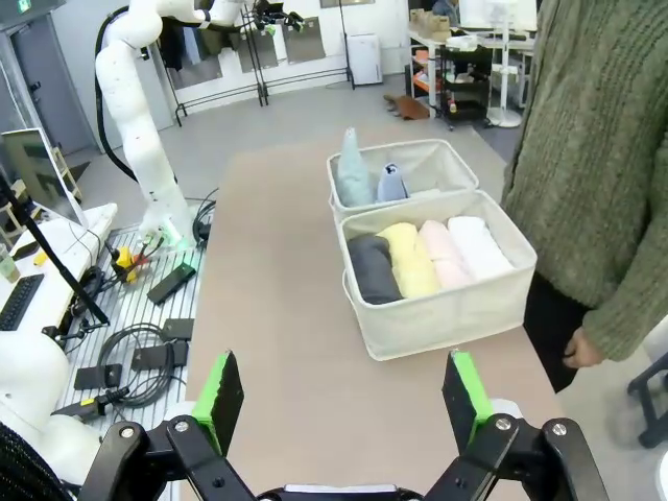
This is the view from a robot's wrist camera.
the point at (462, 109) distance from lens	2.99m
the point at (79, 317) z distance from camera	0.95m
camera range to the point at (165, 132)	4.05m
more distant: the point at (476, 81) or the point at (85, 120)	the point at (85, 120)
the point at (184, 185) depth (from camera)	2.95m
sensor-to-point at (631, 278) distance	0.39m
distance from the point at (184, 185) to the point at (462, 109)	2.47m
